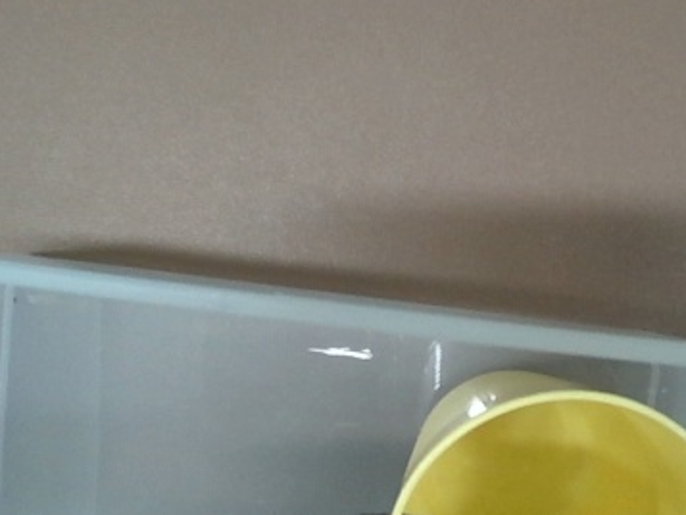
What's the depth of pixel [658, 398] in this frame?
22.6 cm
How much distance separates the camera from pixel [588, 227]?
22.9 cm
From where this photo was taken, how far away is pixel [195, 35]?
24.6 cm
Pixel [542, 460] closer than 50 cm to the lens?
yep
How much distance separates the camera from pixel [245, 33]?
24.4 cm
